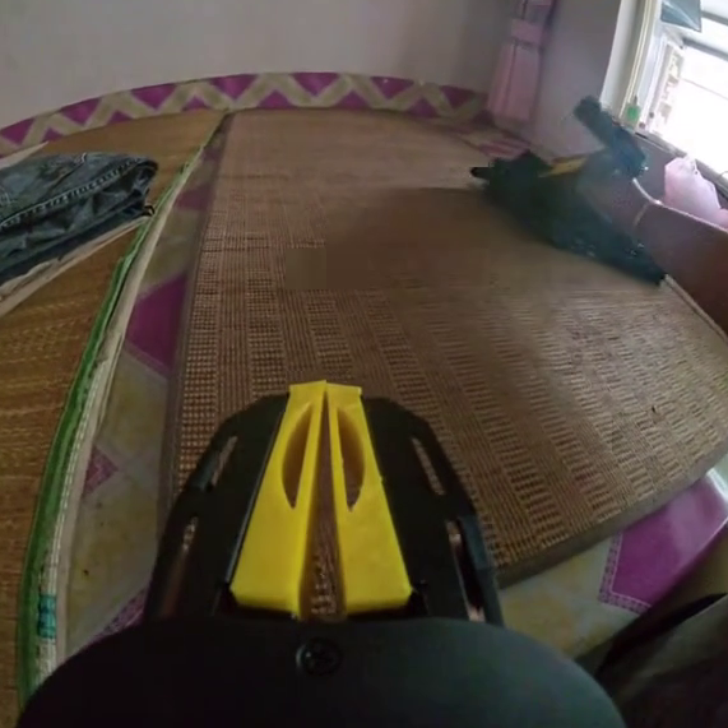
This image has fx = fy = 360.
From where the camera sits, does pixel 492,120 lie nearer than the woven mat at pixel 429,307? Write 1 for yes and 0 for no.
0
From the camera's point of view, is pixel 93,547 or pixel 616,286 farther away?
pixel 616,286
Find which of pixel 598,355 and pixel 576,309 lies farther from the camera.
pixel 576,309
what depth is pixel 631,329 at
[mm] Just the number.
568
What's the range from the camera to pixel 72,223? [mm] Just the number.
450
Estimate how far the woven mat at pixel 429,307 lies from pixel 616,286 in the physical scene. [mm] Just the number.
499
